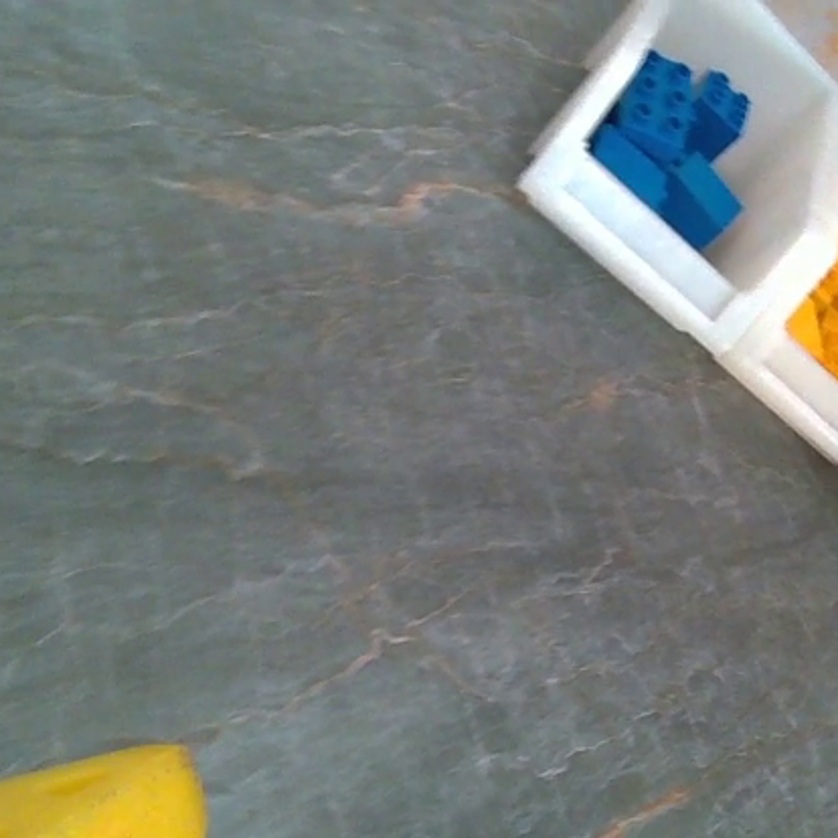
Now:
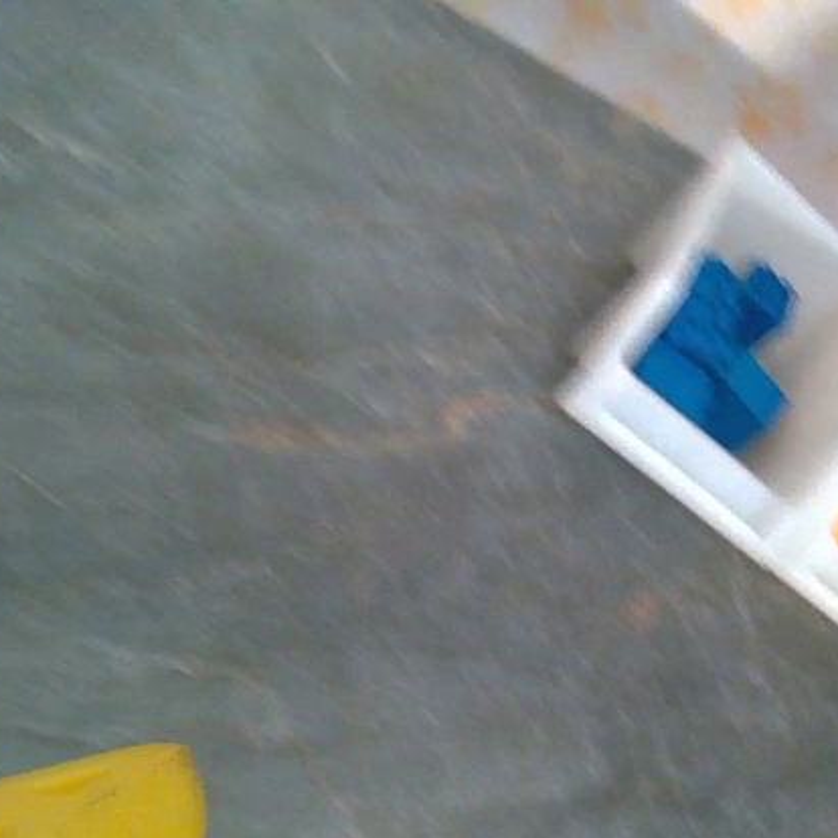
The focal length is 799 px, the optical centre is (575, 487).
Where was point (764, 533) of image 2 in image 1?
[717, 321]
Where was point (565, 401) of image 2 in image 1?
[522, 183]
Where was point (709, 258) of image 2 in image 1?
[667, 56]
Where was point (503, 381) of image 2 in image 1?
[460, 167]
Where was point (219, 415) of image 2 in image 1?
[174, 166]
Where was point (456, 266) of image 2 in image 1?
[408, 49]
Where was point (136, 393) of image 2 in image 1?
[85, 134]
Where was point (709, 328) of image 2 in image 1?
[663, 121]
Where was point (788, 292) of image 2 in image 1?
[744, 107]
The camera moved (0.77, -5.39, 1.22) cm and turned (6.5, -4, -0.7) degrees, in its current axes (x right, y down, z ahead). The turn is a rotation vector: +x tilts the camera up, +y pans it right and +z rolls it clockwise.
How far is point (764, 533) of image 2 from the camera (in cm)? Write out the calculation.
Match in image 1: (717, 321)
Lens distortion: small
Without the rotation = (717, 321) rotated by (-6.5, 4, 0.7) degrees = (774, 414)
Shift in y = 414 − 533 = -119 px
Pixels from centre = 414 − 487 = -73 px
Depth = (focal length × move down − pixels from centre × move ahead) ÷ shift = (799 × (-5.39) − (-73) × 1.22) ÷ (-119) = (-4306.61 − (-89.06)) ÷ (-119) = -4217.55 ÷ (-119) = 35.4 cm
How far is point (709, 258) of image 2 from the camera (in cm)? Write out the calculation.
Match in image 1: (667, 56)
Lens distortion: small
Without the rotation = (667, 56) rotated by (-6.5, 4, 0.7) degrees = (722, 164)
Shift in y = 164 − 258 = -94 px
Pixels from centre = 164 − 487 = -323 px
Depth = (focal length × move down − pixels from centre × move ahead) ÷ shift = (799 × (-5.39) − (-323) × 1.22) ÷ (-94) = (-4306.61 − (-394.06)) ÷ (-94) = -3912.55 ÷ (-94) = 41.6 cm
